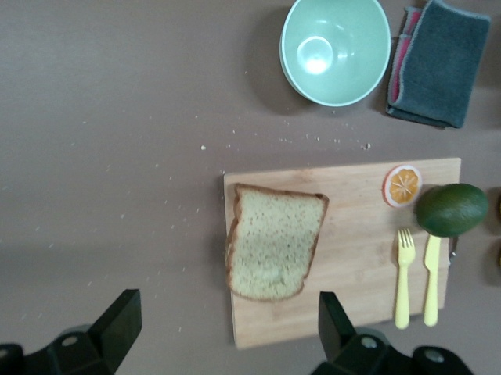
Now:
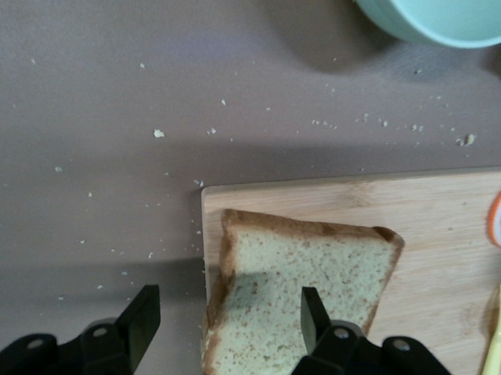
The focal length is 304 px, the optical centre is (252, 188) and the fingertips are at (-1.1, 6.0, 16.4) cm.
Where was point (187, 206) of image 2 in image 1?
[216, 184]
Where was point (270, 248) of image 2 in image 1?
[258, 200]
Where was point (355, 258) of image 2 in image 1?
[302, 207]
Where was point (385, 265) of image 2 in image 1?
[319, 211]
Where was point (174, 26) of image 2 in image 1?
[210, 98]
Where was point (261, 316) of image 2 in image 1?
[255, 237]
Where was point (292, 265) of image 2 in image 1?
[269, 209]
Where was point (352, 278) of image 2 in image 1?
[302, 218]
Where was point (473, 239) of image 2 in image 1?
[376, 202]
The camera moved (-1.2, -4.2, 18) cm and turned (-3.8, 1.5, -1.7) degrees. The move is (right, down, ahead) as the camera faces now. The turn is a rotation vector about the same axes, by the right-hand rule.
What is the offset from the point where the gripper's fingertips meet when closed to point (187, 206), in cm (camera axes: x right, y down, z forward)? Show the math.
Match in image 1: (216, 184)
Lens distortion: small
Without the rotation = (216, 184) rotated by (3.8, -1.5, 1.7) degrees = (208, 163)
Parallax in y = 163 - 206 = -43 px
Pixels from centre = 163 - 188 = -25 px
Depth = (focal length · move down - pixels from centre · move ahead) / parallax = (304 · (-4.2) - (-25) · 18) / (-43) = (-1276.8 - (-450)) / (-43) = -826.8 / (-43) = 19.2 cm
Right of the camera = (x - centre x) · depth / focal length = (187 - 252) · 19.2 / 304 = -4.1 cm
Down from the camera = (y - centre y) · depth / focal length = (206 - 188) · 19.2 / 304 = 1.1 cm
Offset = (right, down, depth) - fingertips = (-4.1, 1.1, 19.2) - (-1.1, 6.0, 16.4) = (-3.0, -4.9, 2.8) cm
Is that point where the fingertips would close? no
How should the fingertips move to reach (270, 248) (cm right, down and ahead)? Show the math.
Match in image 1: (258, 200)
Lens distortion: small
Without the rotation = (258, 200) rotated by (3.8, -1.5, 1.7) degrees = (250, 180)
Parallax in y = 180 - 248 = -68 px
Pixels from centre = 180 - 188 = -8 px
Depth = (focal length · move down - pixels from centre · move ahead) / parallax = (304 · (-4.2) - (-8) · 18) / (-68) = (-1276.8 - (-144)) / (-68) = -1132.8 / (-68) = 16.7 cm
Right of the camera = (x - centre x) · depth / focal length = (270 - 252) · 16.7 / 304 = 1.0 cm
Down from the camera = (y - centre y) · depth / focal length = (248 - 188) · 16.7 / 304 = 3.3 cm
Offset = (right, down, depth) - fingertips = (1.0, 3.3, 16.7) - (-1.1, 6.0, 16.4) = (2.1, -2.7, 0.3) cm
Is that point where the fingertips would close? no
